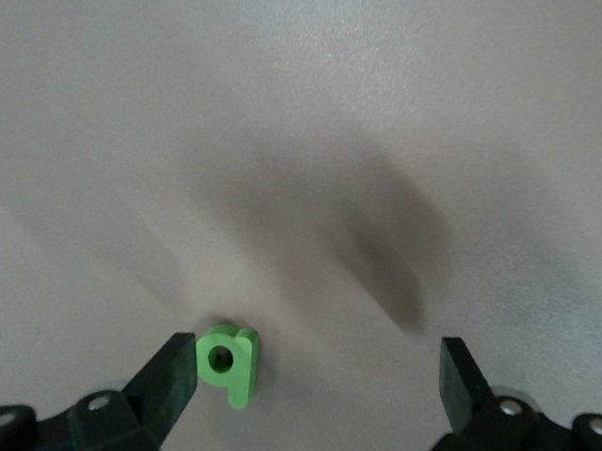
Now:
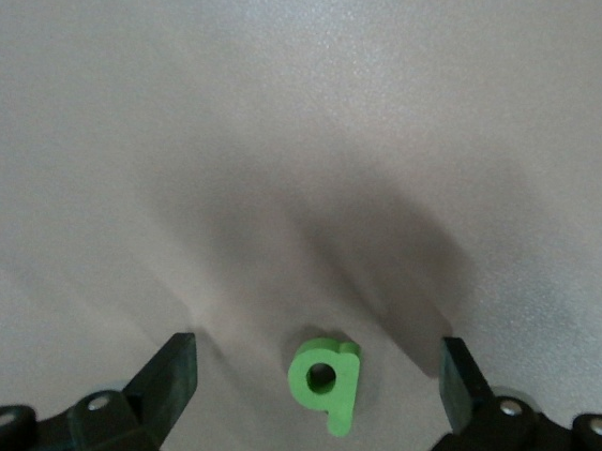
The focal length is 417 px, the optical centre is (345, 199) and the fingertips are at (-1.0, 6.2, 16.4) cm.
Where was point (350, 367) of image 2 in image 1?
[244, 349]
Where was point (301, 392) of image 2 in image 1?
[204, 371]
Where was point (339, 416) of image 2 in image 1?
[237, 391]
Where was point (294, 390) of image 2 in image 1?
[200, 369]
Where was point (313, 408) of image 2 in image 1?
[215, 384]
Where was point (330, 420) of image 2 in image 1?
[230, 395]
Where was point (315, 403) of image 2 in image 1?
[217, 380]
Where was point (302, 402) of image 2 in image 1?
[206, 379]
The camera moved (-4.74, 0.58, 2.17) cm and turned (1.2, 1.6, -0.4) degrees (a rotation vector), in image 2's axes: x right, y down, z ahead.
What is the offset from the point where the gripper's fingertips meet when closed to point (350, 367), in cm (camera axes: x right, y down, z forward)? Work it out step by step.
In image 1: (244, 349)
Lens distortion: small
With the camera's turn undone = (244, 349) rotated by (-1.2, -1.6, 0.4) degrees = (230, 359)
Disparity in x = 230 - 350 = -120 px
Pixels from centre = 230 - 345 = -115 px
Depth = (focal length · move right - pixels from centre · move ahead) / disparity = (417 · (-4.74) - (-115) · 2.17) / (-120) = (-1976.58 - (-249.55)) / (-120) = -1727.03 / (-120) = 14.4 cm
Right of the camera = (x - centre x) · depth / focal length = (350 - 345) · 14.4 / 417 = 0.2 cm
Down from the camera = (y - centre y) · depth / focal length = (367 - 199) · 14.4 / 417 = 5.8 cm
Offset = (right, down, depth) - fingertips = (0.2, 5.8, 14.4) - (-1.0, 6.2, 16.4) = (1.2, -0.4, -2.0) cm
Is that point where the fingertips would close? yes
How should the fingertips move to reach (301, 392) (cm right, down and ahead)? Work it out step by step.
In image 1: (204, 371)
Lens distortion: small
With the camera's turn undone = (204, 371) rotated by (-1.2, -1.6, 0.4) degrees = (188, 382)
Disparity in x = 188 - 301 = -113 px
Pixels from centre = 188 - 345 = -157 px
Depth = (focal length · move right - pixels from centre · move ahead) / disparity = (417 · (-4.74) - (-157) · 2.17) / (-113) = (-1976.58 - (-340.69)) / (-113) = -1635.89 / (-113) = 14.5 cm
Right of the camera = (x - centre x) · depth / focal length = (301 - 345) · 14.5 / 417 = -1.5 cm
Down from the camera = (y - centre y) · depth / focal length = (392 - 199) · 14.5 / 417 = 6.7 cm
Offset = (right, down, depth) - fingertips = (-1.5, 6.7, 14.5) - (-1.0, 6.2, 16.4) = (-0.5, 0.5, -1.9) cm
Is that point where the fingertips would close? yes
